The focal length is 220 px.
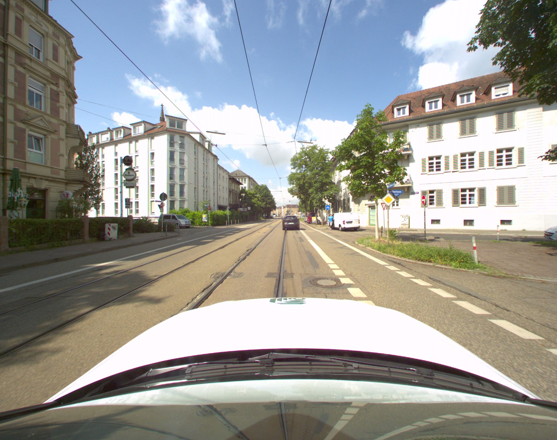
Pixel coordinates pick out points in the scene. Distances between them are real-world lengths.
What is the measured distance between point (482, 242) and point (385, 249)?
6.34m

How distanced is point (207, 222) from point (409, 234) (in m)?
26.0

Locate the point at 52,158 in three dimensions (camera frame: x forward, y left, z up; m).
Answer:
(16.40, 16.42, 4.41)

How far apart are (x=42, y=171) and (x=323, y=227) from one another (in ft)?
83.9

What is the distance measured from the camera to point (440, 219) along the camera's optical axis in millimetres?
21203

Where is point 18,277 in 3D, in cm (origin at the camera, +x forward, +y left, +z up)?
(621, 703, -154)

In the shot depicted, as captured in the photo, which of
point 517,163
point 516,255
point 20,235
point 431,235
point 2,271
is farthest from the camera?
point 517,163

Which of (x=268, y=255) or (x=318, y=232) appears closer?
(x=268, y=255)

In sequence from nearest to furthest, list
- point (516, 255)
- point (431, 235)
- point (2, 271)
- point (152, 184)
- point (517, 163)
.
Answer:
point (2, 271) → point (516, 255) → point (431, 235) → point (517, 163) → point (152, 184)

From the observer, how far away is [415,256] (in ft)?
24.7

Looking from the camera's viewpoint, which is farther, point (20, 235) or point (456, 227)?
point (456, 227)

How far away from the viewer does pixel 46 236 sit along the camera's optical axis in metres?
10.7

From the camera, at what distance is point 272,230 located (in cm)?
2244

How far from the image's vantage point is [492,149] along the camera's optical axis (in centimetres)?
1900

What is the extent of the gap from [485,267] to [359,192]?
701cm

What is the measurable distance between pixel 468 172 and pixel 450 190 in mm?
2047

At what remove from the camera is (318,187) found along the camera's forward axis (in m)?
30.6

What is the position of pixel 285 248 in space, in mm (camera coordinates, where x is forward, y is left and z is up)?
(10247, -338, -1292)

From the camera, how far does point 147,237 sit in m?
15.9

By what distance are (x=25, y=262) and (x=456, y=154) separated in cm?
2936

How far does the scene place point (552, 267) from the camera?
615 cm

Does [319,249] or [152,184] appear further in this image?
[152,184]

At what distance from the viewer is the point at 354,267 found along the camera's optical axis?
21.2ft
